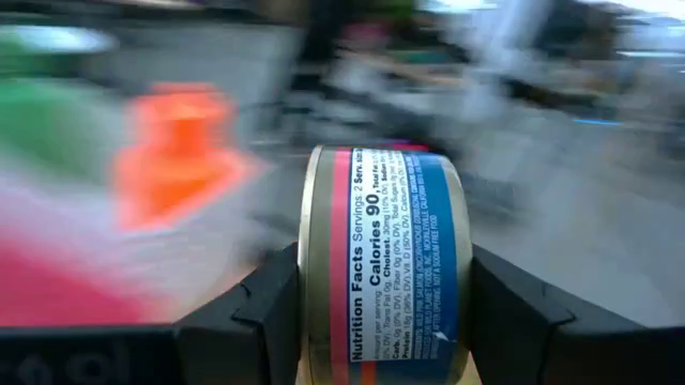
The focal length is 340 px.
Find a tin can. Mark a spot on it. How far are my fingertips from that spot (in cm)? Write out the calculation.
Where the fingertips would meet: pixel (380, 251), depth ~ 10.9 cm
Tin can: pixel (383, 257), depth ~ 8.4 cm
Ahead = object depth - fingertip depth = 8.4 - 10.9 = -2.5 cm
Right of the fingertips ~ -0.2 cm
Down from the fingertips ~ -0.3 cm
Straight-line distance = sqrt(ahead**2 + right**2 + down**2) = sqrt((-2.5)**2 + (-0.2)**2 + (-0.3)**2) = 2.5 cm
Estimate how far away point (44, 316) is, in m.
0.27
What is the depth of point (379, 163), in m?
0.10
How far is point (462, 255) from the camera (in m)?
0.09
